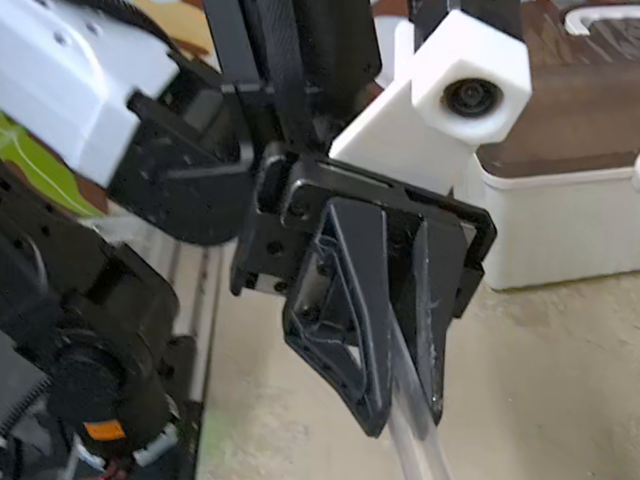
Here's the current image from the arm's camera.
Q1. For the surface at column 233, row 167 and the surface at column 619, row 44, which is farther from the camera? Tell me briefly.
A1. the surface at column 619, row 44

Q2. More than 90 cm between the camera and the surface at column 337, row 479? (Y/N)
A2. N

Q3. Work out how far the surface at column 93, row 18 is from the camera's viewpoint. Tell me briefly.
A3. 34.0 cm from the camera.

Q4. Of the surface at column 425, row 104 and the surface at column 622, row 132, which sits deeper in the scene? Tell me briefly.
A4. The surface at column 622, row 132 is more distant.

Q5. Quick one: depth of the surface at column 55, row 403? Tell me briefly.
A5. About 46.3 cm.

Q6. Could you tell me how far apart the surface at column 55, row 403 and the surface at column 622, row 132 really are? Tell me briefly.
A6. I get 47.4 cm.

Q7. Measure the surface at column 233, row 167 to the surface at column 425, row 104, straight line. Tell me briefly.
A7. Somewhere around 14.0 cm.

